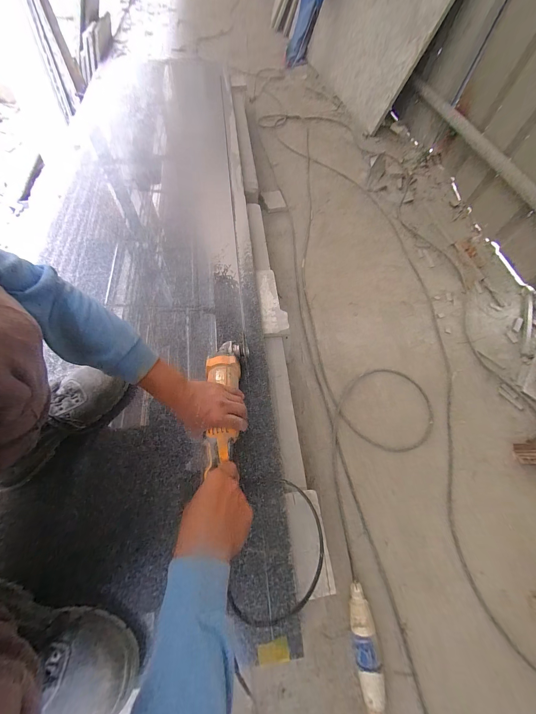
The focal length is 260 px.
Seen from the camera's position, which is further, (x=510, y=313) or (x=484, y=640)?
(x=510, y=313)

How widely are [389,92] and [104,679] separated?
2.52 metres

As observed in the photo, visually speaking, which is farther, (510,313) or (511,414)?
(510,313)

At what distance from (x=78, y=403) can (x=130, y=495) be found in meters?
0.21

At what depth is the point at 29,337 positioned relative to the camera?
8.59 inches

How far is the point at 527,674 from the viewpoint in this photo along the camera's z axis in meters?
0.59

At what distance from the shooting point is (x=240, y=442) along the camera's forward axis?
1.848ft

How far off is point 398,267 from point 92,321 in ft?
3.77

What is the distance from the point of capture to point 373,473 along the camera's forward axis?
2.464 feet

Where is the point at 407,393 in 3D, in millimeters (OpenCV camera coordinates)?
(443, 111, 842)

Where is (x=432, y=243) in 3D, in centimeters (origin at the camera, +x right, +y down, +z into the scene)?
(75.1, -52.9, 117.8)

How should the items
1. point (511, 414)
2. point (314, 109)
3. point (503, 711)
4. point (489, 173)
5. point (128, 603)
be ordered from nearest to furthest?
point (128, 603) → point (503, 711) → point (511, 414) → point (489, 173) → point (314, 109)

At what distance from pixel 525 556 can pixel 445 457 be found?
0.26 m

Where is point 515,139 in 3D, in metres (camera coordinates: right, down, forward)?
(1.065, -0.948, 1.100)

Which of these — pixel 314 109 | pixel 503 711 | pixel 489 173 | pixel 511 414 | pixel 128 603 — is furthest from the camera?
pixel 314 109

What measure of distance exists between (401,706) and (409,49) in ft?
8.54

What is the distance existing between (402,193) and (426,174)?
0.27 meters

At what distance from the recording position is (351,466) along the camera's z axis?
75.0 cm

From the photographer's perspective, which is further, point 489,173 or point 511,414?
point 489,173

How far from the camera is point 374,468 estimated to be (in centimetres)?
75.5

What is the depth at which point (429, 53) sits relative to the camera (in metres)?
1.50

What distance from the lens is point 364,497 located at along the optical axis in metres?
0.72

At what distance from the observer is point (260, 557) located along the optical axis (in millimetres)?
484
